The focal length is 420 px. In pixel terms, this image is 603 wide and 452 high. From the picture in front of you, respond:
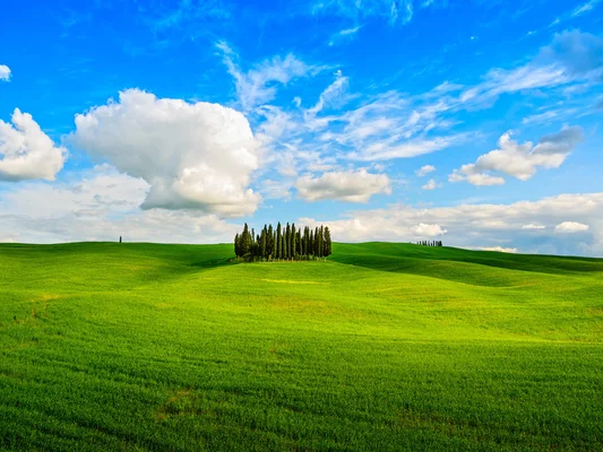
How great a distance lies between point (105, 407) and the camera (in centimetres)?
1368

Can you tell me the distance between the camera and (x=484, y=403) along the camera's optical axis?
1444 centimetres

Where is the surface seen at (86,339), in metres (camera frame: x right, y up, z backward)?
(-11.32, -6.00, -21.95)

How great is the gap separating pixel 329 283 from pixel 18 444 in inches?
1996

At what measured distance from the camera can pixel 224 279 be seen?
58.0m

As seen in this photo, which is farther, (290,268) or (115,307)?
(290,268)

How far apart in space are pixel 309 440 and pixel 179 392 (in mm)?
5743

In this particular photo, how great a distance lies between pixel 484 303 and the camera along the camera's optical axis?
42.4 metres

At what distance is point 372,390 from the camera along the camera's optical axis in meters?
15.5

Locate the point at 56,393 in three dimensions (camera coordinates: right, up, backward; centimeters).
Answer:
(-867, -594, -1469)

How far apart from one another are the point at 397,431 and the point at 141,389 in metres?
9.09

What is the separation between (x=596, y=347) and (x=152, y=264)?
7066cm

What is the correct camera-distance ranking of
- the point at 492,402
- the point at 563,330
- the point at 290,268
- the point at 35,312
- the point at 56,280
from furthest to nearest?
the point at 290,268 > the point at 56,280 > the point at 563,330 > the point at 35,312 > the point at 492,402

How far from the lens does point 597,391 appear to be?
1545cm

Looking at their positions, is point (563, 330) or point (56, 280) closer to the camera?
point (563, 330)

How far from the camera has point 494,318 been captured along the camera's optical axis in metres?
36.6

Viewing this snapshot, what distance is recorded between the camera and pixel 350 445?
11.5 m

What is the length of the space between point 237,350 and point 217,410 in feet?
22.8

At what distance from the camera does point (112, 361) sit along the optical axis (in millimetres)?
18236

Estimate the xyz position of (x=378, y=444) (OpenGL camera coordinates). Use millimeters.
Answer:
(2098, -5998, -11639)

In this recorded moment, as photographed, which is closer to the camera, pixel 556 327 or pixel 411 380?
pixel 411 380

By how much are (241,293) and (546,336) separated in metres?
26.7

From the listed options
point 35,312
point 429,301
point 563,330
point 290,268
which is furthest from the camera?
point 290,268
